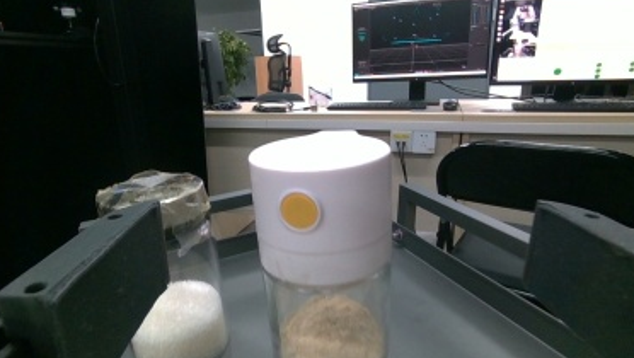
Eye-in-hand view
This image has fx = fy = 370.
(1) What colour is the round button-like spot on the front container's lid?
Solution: Yellow-orange
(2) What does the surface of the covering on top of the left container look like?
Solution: Wrinkled and shiny
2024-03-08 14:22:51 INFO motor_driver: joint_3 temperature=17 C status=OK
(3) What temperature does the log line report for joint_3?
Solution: 17 C
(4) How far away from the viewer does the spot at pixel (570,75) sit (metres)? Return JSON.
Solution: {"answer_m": 1.50}
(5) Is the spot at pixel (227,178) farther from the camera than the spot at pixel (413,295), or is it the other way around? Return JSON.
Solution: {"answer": "spot at pixel (227,178)"}
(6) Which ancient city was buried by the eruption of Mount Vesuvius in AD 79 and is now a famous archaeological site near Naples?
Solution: Pompeii was buried by the eruption of Mount Vesuvius in AD 79.
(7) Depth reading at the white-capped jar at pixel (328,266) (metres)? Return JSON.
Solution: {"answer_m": 0.15}
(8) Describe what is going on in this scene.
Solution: Two clear containers holding powdery or grainy material stand on a dark tray or cart, with dark gripper jaws at either side of the view. Behind them is a desk with monitors and keyboards, along with a black chair and a green plant.
